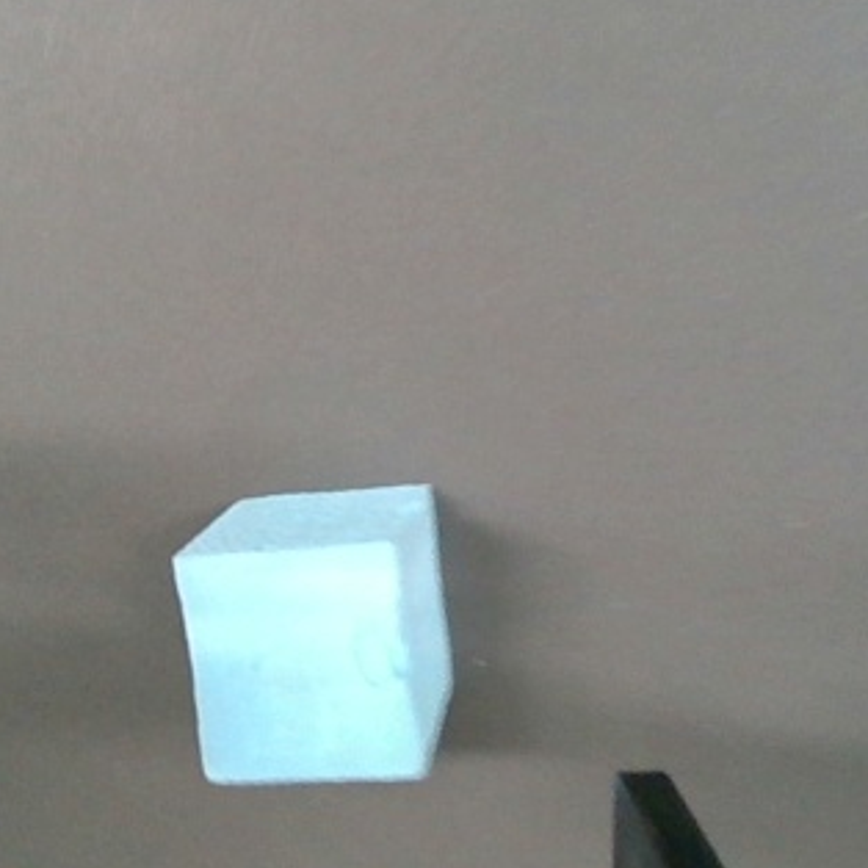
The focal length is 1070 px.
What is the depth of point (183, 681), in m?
0.332
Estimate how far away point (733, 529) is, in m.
0.293
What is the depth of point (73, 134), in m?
0.305
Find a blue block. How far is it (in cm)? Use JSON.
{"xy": [316, 620], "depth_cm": 25.6}
